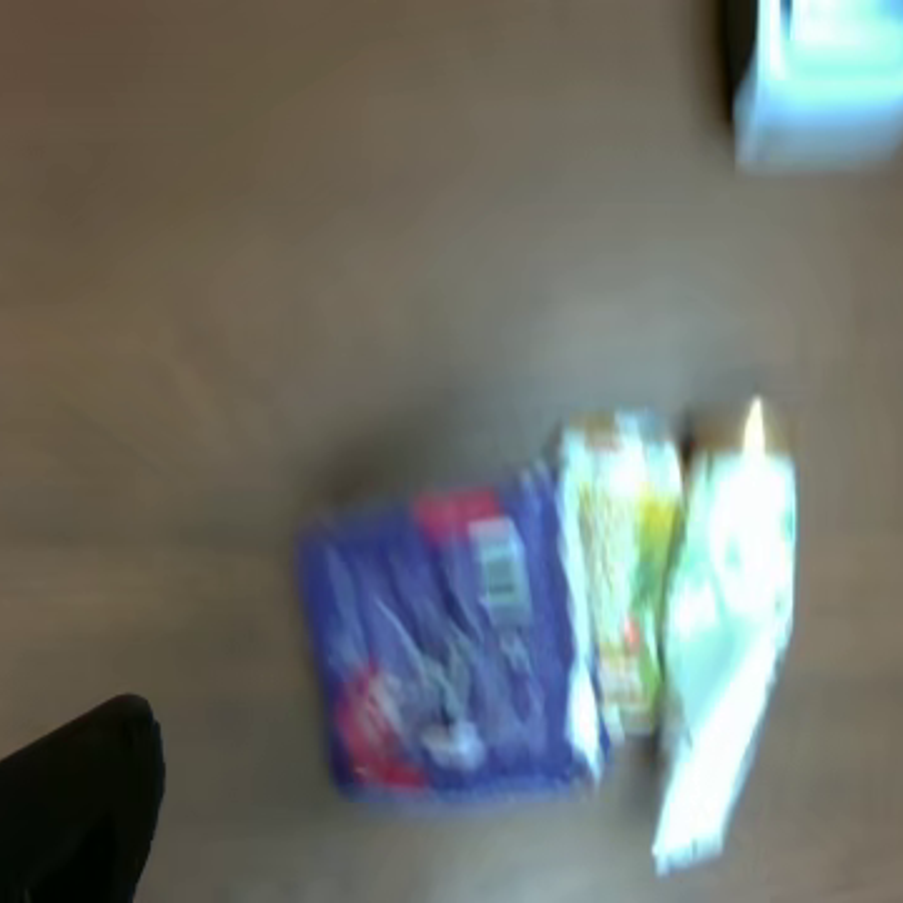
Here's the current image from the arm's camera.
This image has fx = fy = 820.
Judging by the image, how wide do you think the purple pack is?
The physical width of the purple pack comes out to 11.3cm.

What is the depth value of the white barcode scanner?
In this image, the depth of the white barcode scanner is roughly 36.8cm.

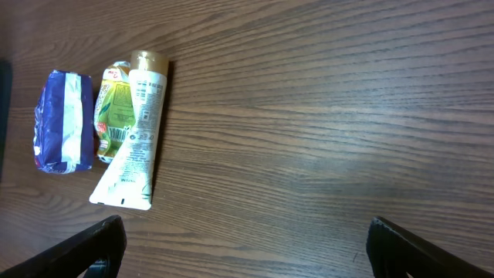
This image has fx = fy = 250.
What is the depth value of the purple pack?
In this image, the depth of the purple pack is roughly 31.7cm.

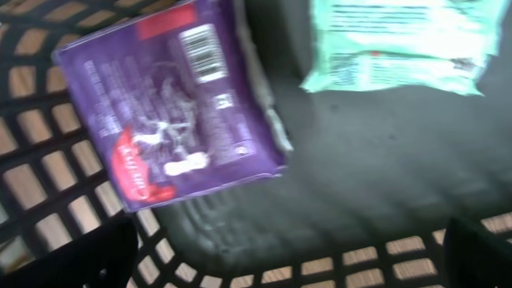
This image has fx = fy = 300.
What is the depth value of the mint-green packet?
In this image, the depth of the mint-green packet is roughly 19.1cm.

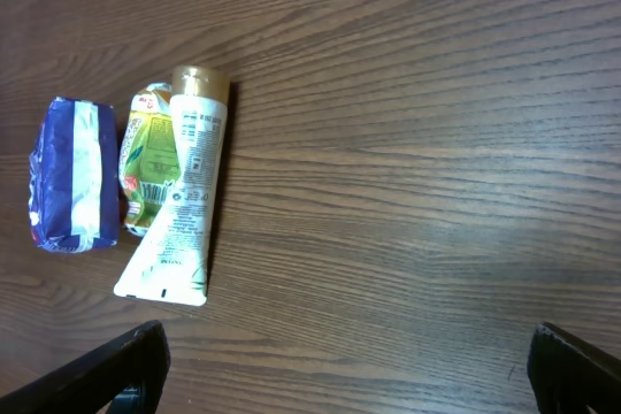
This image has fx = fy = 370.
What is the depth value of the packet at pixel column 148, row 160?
In this image, the depth of the packet at pixel column 148, row 160 is roughly 33.8cm.

